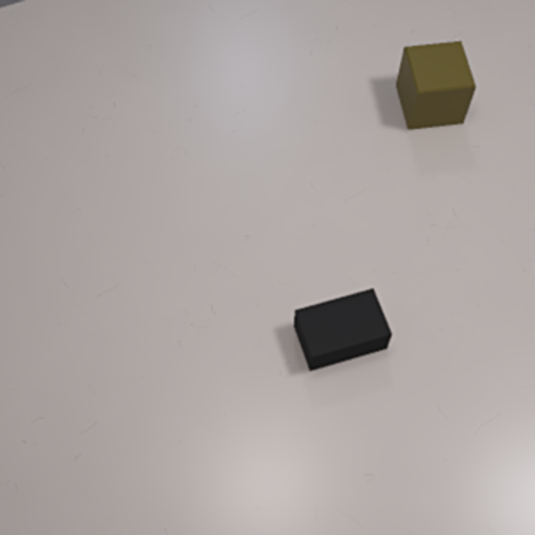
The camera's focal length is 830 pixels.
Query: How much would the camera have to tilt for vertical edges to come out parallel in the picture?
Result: 61°
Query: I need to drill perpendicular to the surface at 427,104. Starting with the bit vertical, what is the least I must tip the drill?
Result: 90°
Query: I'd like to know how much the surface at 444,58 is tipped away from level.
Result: 0°
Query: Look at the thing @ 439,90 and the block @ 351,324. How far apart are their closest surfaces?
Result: 16.2 centimetres
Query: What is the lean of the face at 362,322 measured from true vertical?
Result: 90°
